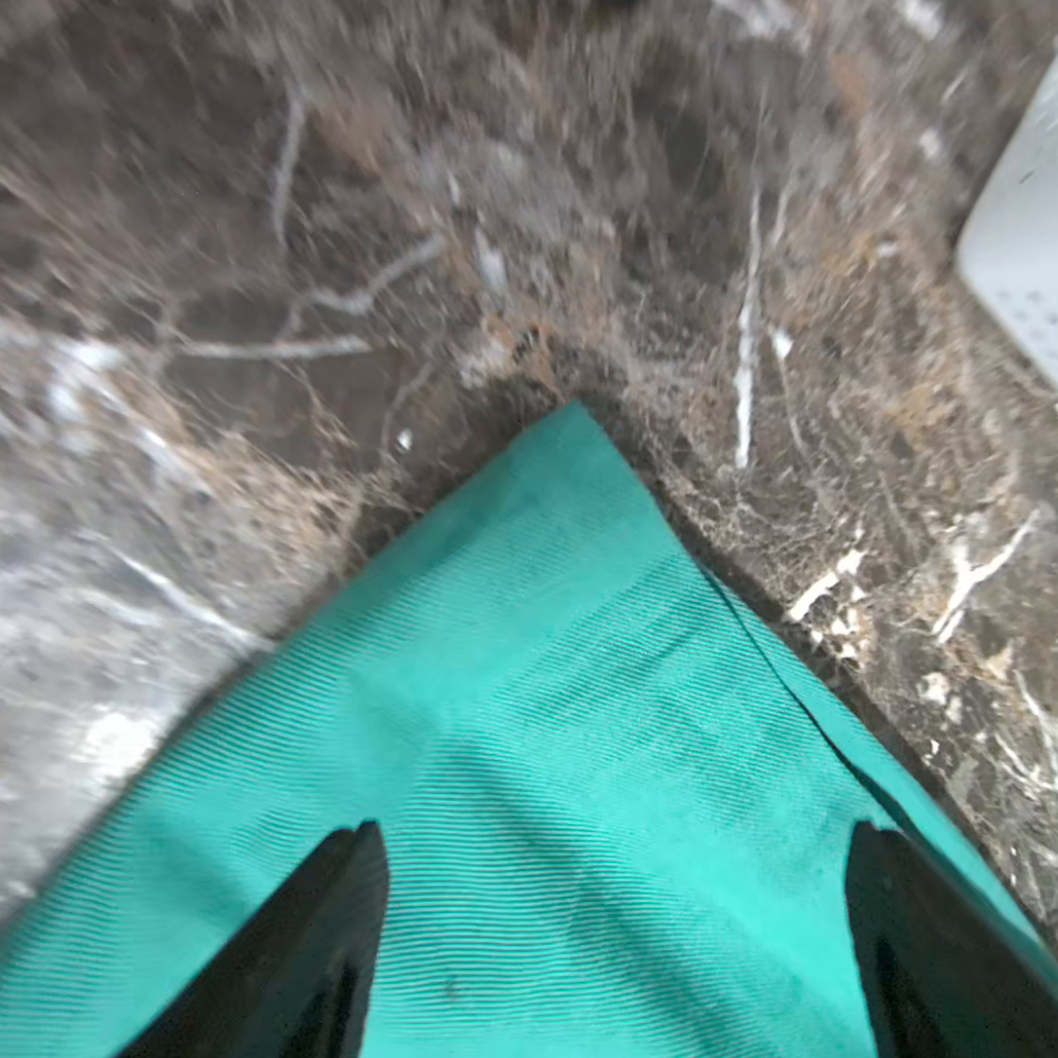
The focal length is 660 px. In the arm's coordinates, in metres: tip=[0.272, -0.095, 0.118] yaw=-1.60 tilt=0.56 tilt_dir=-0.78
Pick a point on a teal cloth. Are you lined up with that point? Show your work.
Teal cloth: at (538, 697)
Where the gripper would land: (487, 662)
Gap right in the picture ≈ 0.014 m
Gap up in the picture ≈ -0.012 m
Picture right, in the arm's axes = (cos(yaw), sin(yaw)) = (cos(-1.60), sin(-1.60)) = (-0.029, -1.000)
Picture up, in the arm's axes = (-sin(yaw), cos(yaw)) = (1.000, -0.029)
Move = gap right × picture right + gap up × picture up = 0.014 × (-0.029, -1.000) + (-0.012) × (1.000, -0.029) = (-0.012, -0.014) m
Target = tip + move = (0.272, -0.095) + (-0.012, -0.014) = (0.260, -0.109) m
Length of the move = √((-0.012)² + (-0.014)²) = 0.018 m
Lined up (within 0.02 m)? 0.018 < 0.02, so yes
